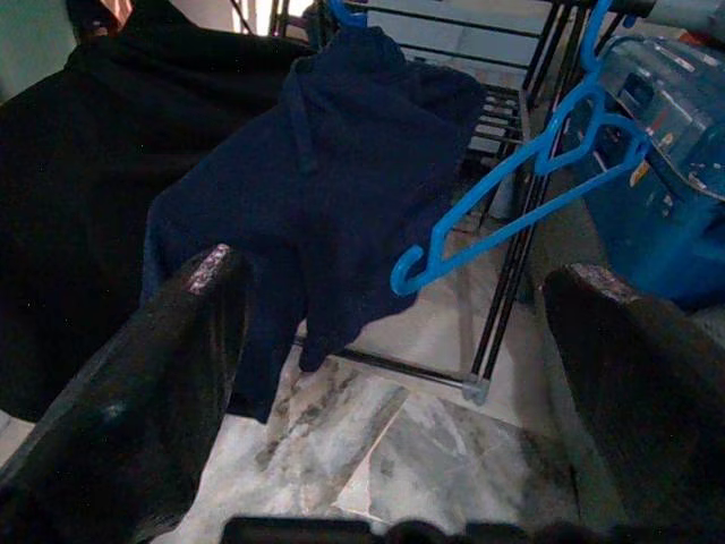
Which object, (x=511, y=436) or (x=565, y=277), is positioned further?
(x=511, y=436)

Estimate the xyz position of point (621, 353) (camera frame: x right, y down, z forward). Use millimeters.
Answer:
(43, 14, 75)

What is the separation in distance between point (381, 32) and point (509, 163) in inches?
6.05

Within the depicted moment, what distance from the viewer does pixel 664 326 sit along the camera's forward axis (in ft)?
0.23

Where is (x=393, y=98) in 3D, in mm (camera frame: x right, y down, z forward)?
(24, -137, 373)

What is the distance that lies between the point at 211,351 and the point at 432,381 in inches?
39.68

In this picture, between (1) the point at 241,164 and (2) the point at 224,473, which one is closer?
(1) the point at 241,164

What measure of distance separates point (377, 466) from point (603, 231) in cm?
59.1

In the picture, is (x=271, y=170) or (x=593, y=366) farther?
(x=271, y=170)

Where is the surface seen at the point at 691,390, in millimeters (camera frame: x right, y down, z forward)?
(44, 17, 61)

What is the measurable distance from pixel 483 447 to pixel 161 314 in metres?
0.97

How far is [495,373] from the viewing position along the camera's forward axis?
108.1 centimetres

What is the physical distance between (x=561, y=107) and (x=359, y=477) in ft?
2.48

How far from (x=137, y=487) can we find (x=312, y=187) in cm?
32.7

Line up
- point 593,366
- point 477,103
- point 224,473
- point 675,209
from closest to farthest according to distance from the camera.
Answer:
point 593,366 < point 477,103 < point 675,209 < point 224,473

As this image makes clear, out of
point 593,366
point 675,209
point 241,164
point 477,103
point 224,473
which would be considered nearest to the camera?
point 593,366

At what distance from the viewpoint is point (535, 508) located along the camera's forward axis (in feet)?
2.77

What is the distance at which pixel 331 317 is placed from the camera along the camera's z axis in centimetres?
45.8

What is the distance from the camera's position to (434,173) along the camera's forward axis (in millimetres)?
450

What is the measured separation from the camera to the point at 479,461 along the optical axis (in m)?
0.91

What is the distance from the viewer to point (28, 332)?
41.7cm

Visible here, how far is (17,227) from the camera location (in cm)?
38.8

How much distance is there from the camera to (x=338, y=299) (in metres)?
0.45
